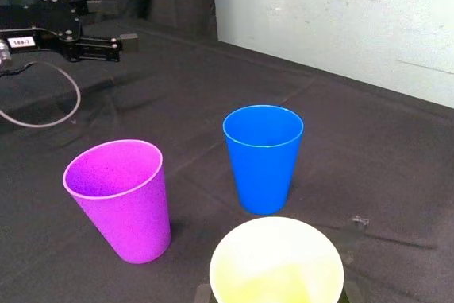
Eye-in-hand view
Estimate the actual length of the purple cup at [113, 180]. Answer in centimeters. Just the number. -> 9.0
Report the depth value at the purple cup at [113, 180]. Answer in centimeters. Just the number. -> 24.3
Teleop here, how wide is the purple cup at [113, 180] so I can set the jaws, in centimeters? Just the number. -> 5.9
